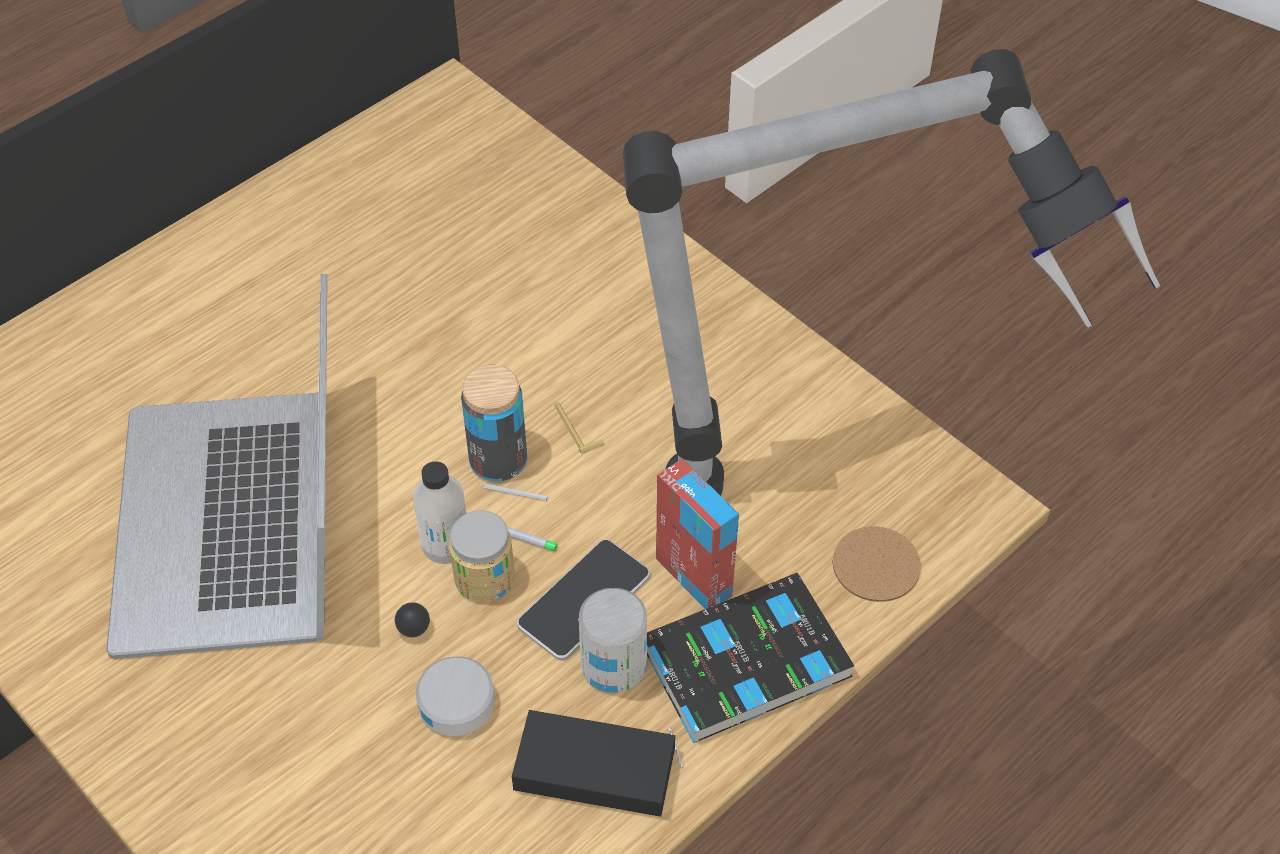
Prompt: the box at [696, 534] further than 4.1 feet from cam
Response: yes

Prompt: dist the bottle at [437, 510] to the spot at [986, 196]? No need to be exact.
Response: 7 feet

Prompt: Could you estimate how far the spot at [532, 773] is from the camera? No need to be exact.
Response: 6 feet

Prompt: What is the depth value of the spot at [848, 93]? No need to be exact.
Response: 12 feet

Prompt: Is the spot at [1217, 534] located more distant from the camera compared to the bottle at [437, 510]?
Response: yes

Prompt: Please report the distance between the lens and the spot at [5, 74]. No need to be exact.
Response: 13 feet

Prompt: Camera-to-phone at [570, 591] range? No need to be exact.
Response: 7 feet

